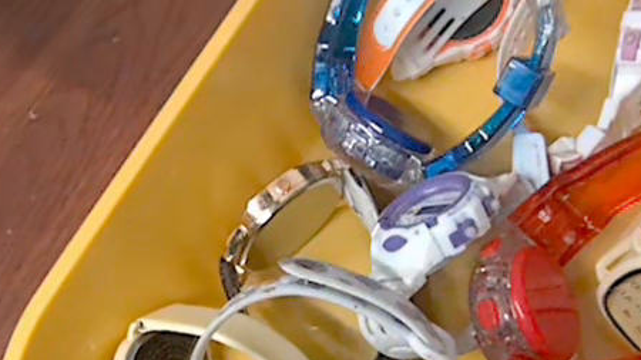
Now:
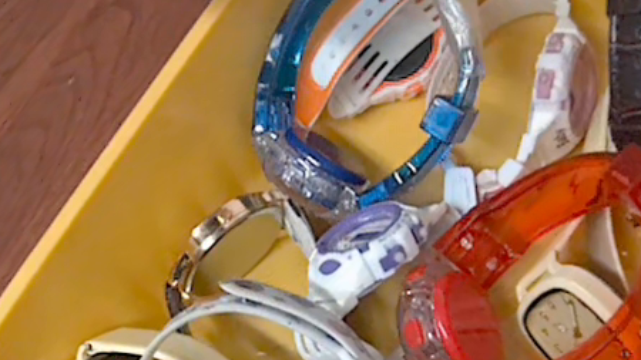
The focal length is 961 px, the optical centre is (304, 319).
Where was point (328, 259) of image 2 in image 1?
[392, 234]
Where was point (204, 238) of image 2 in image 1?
[260, 211]
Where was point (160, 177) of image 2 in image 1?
[213, 145]
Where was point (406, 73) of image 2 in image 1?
[474, 31]
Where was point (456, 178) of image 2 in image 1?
[526, 145]
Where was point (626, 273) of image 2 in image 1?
out of view
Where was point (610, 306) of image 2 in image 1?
out of view
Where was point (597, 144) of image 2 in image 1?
out of view
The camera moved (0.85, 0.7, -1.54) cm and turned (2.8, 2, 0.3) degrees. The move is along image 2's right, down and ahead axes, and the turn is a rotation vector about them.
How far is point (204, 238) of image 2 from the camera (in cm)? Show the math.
Same point in image 1: (260, 211)
Lens distortion: small, but non-square pixels can throw off triangulation
Estimated depth ≈ 29.1 cm
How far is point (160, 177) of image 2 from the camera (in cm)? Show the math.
Same point in image 1: (213, 145)
Lens distortion: small, but non-square pixels can throw off triangulation
Estimated depth ≈ 28.9 cm
